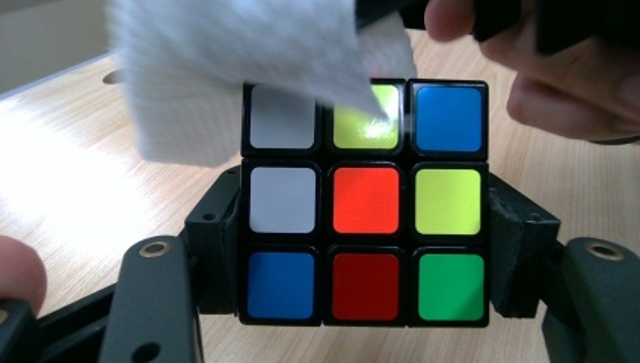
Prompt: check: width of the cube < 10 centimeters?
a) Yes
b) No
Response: a

